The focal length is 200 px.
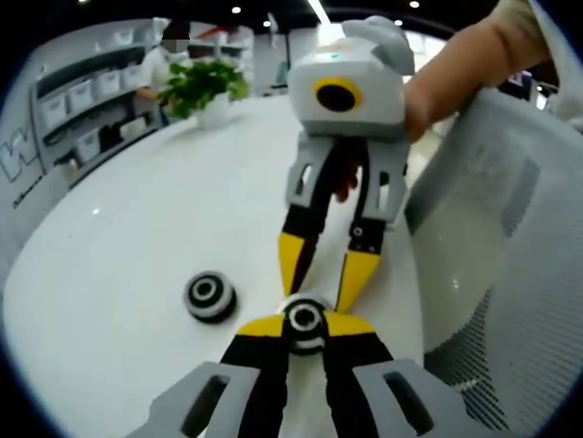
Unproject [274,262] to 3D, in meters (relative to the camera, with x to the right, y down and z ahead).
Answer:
(-0.016, 0.040, 0.183)

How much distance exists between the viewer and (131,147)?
2.625ft

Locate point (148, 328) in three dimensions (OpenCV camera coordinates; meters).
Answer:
(-0.126, 0.095, 0.129)

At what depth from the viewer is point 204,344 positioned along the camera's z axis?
12.3cm

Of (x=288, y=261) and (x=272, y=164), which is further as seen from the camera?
(x=272, y=164)

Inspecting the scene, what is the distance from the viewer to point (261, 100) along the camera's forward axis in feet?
4.285

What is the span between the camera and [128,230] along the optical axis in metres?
0.240

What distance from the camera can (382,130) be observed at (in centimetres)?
11.7

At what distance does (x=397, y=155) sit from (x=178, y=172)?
0.410m

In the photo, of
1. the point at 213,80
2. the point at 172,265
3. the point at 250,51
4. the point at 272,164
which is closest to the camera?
the point at 172,265

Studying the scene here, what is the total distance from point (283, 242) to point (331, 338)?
0.079 meters

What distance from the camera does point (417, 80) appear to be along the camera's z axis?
0.506 ft

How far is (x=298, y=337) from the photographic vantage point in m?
0.111

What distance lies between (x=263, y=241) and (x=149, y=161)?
0.526 m

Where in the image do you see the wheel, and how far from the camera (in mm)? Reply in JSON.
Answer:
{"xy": [304, 322], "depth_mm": 117}

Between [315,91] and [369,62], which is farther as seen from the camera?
[315,91]

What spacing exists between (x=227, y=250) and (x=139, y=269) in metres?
0.114

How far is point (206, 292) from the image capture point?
0.459ft
